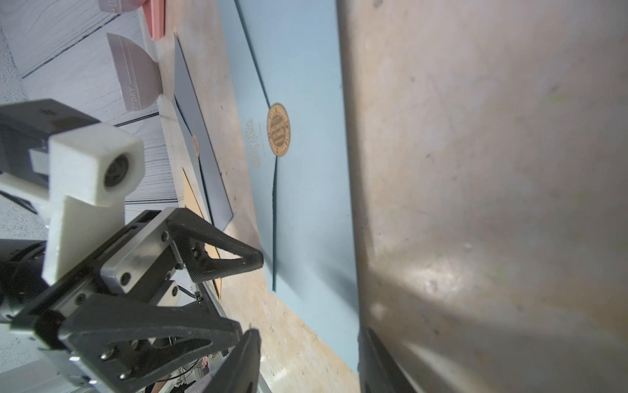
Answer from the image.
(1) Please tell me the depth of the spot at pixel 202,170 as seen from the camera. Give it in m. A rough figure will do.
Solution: 0.28
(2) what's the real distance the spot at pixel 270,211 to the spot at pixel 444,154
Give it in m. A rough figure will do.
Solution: 0.11
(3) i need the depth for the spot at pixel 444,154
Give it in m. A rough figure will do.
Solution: 0.06
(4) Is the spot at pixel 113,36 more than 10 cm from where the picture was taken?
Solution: yes
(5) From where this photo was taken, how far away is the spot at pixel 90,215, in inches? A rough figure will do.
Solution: 5
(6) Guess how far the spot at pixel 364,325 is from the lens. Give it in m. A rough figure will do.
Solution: 0.10
